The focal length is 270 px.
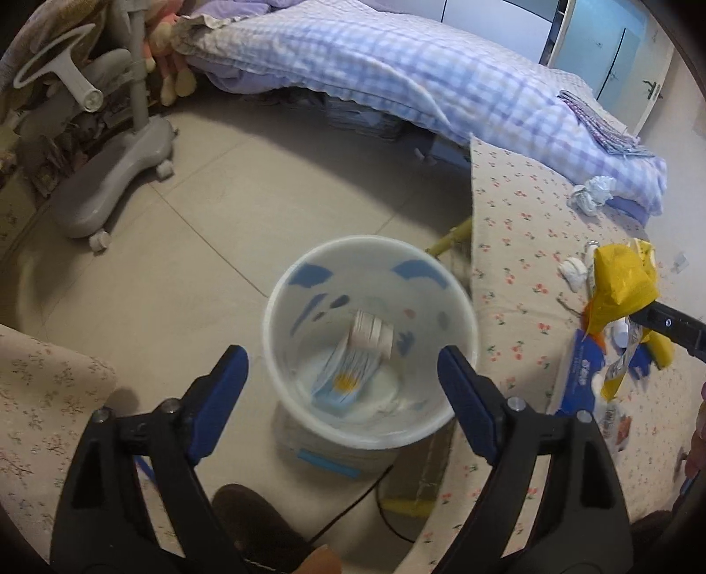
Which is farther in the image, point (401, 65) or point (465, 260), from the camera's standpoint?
point (465, 260)

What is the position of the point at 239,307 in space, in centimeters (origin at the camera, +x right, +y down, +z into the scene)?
(-21.1, 6.1, 52.8)

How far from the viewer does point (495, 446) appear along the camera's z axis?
0.057 meters

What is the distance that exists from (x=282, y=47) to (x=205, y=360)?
82.5 cm

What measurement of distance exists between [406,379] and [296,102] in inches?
42.49

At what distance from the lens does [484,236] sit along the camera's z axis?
26.8 centimetres

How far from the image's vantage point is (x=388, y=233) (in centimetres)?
65.1

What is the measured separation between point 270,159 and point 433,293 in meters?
0.708

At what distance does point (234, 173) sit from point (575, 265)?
831mm

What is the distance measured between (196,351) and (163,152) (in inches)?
26.00

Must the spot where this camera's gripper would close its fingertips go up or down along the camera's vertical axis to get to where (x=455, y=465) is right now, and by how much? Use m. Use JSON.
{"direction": "down", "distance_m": 0.114}

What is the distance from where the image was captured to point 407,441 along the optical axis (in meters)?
0.168

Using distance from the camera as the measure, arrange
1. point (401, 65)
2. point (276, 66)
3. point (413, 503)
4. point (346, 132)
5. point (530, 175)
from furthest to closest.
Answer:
point (346, 132), point (276, 66), point (401, 65), point (530, 175), point (413, 503)

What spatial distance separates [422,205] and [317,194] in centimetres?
28.8

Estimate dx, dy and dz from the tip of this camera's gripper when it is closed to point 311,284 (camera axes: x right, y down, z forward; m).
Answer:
(-0.031, -0.029, 0.139)

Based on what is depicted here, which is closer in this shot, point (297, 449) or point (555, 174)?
point (297, 449)

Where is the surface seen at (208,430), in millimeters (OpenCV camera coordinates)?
(-42, 48, 68)

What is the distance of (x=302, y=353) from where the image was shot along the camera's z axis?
1.170ft

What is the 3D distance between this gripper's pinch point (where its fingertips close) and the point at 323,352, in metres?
0.250

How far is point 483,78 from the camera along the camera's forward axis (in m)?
0.378

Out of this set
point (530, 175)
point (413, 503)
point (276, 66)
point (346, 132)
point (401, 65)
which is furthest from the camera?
point (346, 132)

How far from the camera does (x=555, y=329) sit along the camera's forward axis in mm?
205

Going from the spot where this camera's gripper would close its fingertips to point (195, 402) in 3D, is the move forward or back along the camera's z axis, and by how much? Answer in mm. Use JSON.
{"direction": "back", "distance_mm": 61}

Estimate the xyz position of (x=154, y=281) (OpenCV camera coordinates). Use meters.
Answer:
(-0.448, 0.010, 0.536)

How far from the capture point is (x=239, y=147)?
79.9 centimetres

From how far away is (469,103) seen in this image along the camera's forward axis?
0.415 metres

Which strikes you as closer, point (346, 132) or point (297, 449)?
point (297, 449)
